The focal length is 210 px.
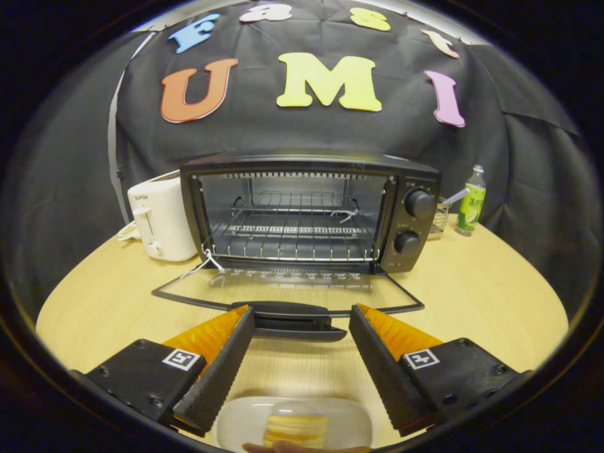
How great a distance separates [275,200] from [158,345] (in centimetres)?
41.1

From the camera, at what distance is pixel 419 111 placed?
513mm

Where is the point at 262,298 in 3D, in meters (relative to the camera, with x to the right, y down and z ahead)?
(-0.053, 0.111, 0.258)

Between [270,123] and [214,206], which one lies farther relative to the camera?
[270,123]

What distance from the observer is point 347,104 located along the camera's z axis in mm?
532

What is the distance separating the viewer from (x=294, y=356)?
17.4cm

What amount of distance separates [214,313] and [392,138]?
693mm

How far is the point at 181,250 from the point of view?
12.43 inches

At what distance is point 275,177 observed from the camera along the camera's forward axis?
8.43 inches

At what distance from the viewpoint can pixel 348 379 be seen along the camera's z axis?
142 millimetres

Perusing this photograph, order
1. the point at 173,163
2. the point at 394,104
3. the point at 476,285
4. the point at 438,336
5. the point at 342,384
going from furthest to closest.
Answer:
the point at 173,163 > the point at 394,104 > the point at 476,285 > the point at 438,336 > the point at 342,384

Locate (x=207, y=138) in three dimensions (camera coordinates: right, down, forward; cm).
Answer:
(-30.8, -33.5, 56.5)

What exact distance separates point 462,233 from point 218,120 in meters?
0.81

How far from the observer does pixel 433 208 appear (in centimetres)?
21.7

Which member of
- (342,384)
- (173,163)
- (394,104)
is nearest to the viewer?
(342,384)

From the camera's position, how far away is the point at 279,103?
0.54m

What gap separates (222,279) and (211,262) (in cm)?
3.6

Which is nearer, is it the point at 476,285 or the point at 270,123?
the point at 476,285

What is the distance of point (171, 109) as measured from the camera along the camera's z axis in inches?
20.09

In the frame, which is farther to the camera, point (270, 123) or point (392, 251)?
point (270, 123)

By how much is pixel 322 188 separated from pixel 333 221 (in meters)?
0.10

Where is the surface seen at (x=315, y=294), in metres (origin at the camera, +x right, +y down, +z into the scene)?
(0.018, 0.106, 0.265)

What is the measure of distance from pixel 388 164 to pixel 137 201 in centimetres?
37.1
